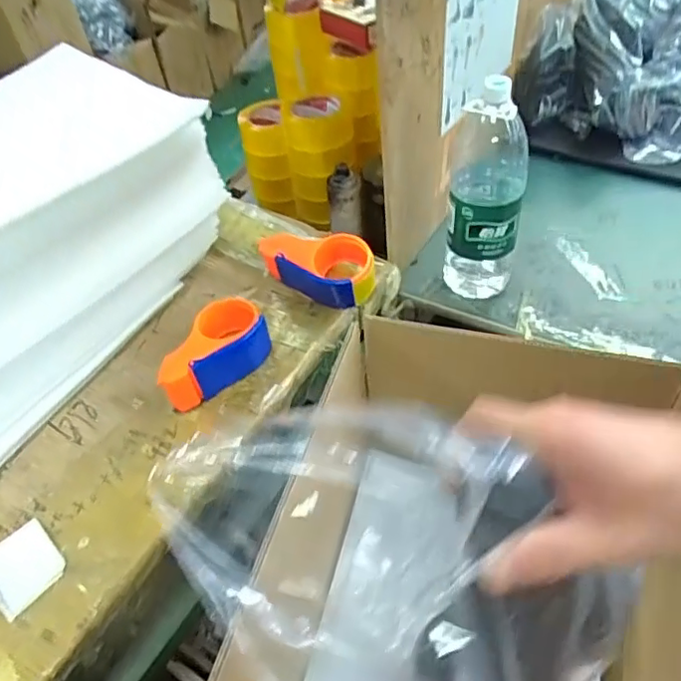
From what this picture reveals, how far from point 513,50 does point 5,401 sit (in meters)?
1.045

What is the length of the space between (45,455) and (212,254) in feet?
1.203

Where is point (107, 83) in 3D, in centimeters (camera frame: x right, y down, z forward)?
(-29.6, -32.6, 76.6)

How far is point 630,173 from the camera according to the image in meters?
1.159

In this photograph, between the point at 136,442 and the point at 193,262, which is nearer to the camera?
the point at 136,442

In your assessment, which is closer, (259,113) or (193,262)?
(193,262)

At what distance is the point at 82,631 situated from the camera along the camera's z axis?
0.573m

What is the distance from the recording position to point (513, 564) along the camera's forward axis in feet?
0.822

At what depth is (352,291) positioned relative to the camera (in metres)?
0.805

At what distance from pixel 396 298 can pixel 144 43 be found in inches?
86.49

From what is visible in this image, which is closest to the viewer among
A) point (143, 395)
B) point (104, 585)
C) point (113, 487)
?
point (104, 585)

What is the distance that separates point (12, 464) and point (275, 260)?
40.3 cm

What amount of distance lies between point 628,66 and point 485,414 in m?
1.188

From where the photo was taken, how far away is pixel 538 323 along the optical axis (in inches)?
35.41

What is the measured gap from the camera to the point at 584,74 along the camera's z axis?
1.205 m

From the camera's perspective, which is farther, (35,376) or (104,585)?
(35,376)

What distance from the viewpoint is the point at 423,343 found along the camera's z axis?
0.630m

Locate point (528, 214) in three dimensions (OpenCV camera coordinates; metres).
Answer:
(0.329, -0.221, 1.060)

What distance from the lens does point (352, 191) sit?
90.9 centimetres

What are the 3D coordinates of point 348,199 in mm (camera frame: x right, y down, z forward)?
(13, -212, 912)

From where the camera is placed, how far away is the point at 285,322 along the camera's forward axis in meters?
0.816

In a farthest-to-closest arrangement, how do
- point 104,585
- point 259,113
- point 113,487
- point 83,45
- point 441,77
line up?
1. point 83,45
2. point 259,113
3. point 441,77
4. point 113,487
5. point 104,585

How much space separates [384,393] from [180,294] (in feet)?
1.219
